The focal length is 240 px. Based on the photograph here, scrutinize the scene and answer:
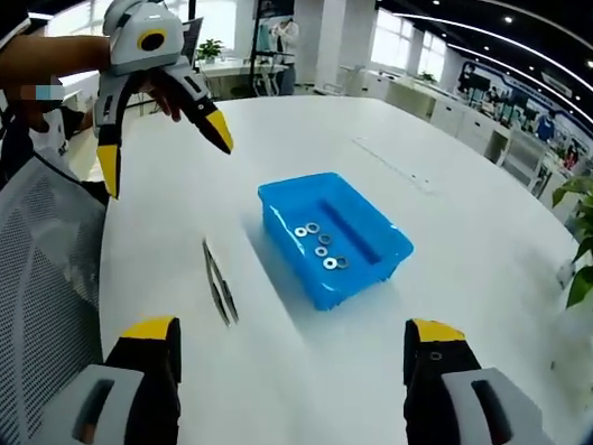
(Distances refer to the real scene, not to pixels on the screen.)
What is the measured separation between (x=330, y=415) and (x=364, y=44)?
16.571 feet

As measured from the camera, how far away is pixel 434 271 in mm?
282

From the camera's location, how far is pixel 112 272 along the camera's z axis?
0.743 ft

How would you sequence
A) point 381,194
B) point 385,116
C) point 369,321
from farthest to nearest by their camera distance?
point 385,116 > point 381,194 > point 369,321

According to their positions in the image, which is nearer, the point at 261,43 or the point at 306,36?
the point at 261,43

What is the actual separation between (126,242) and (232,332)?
7.81 inches

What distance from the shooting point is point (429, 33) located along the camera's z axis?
381.3 cm

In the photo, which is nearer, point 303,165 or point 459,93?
point 303,165

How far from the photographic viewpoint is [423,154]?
0.60 m

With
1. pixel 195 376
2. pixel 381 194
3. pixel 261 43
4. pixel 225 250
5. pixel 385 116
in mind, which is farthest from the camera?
pixel 261 43

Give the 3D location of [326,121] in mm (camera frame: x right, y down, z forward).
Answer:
(95, -314, 690)

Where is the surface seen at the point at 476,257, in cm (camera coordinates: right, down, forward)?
(29.9, 6.0, 30.8)

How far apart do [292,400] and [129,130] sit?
80.6 cm

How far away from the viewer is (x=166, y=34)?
144 millimetres

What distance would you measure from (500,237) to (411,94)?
10.101 ft

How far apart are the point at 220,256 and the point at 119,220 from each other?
18.9cm

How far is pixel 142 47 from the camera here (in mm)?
138

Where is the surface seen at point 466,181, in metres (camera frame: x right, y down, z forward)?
(0.462, -0.109, 0.517)

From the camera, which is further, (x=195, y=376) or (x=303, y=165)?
(x=303, y=165)

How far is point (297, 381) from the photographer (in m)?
0.18

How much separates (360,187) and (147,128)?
25.27 inches

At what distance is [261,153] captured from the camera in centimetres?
48.2

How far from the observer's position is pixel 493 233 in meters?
0.36
